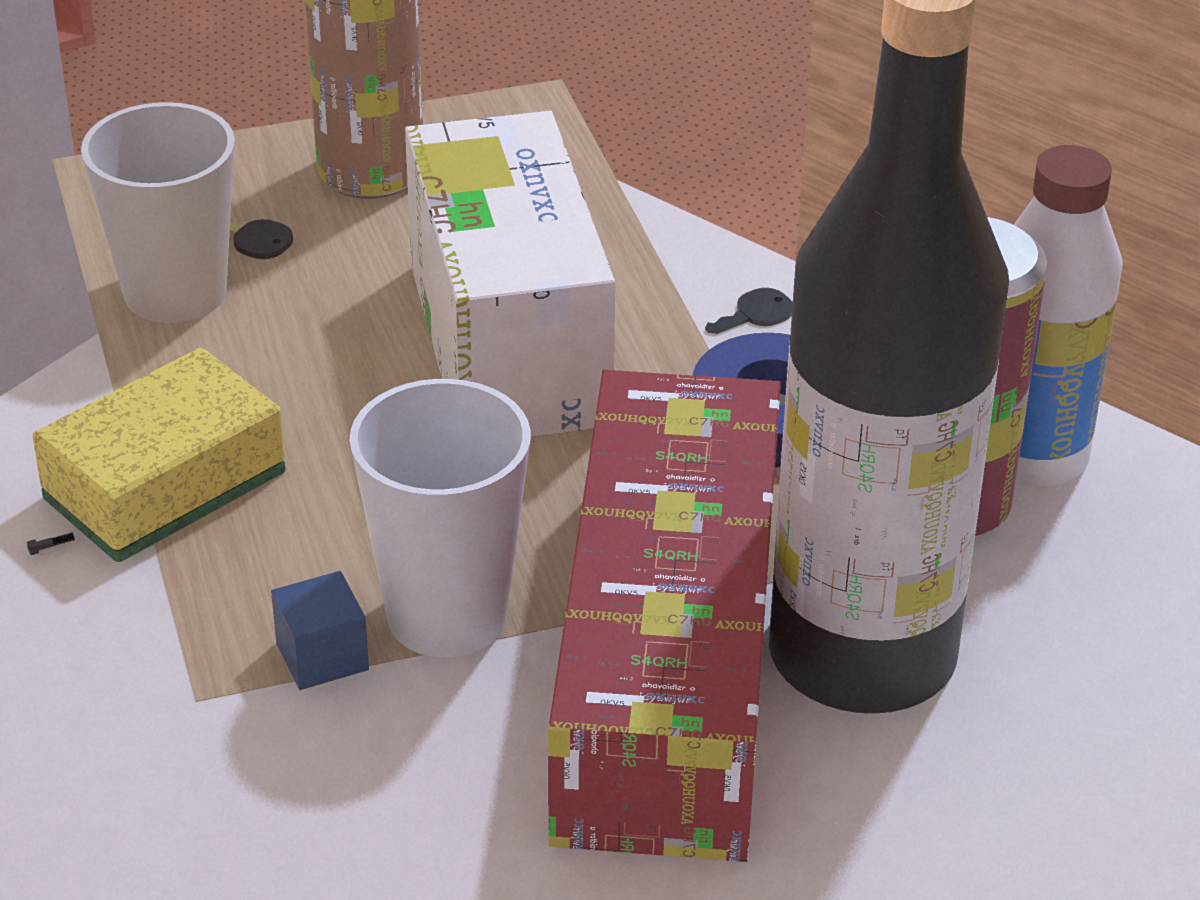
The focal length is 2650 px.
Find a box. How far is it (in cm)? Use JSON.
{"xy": [665, 620], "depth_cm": 98.1}
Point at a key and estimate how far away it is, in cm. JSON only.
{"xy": [261, 238], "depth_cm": 126.5}
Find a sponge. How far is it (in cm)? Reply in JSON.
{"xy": [159, 453], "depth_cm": 109.2}
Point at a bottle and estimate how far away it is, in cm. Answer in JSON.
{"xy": [1069, 312], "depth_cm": 107.8}
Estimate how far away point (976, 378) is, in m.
0.940
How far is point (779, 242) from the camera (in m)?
2.616
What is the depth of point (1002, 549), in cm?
110.8
